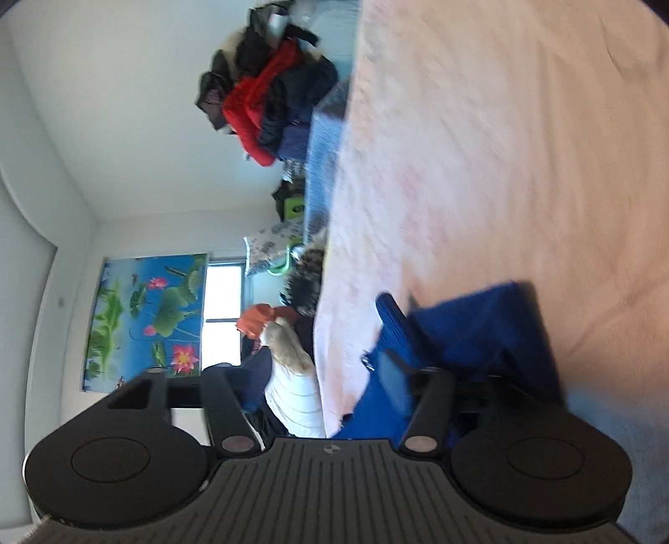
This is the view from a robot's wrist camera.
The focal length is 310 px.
Question: Tell me by how much the point at (125, 171) is farther from the camera than the point at (328, 67).
[A] 2 feet
[B] 1 foot
[C] 3 feet
Answer: [C]

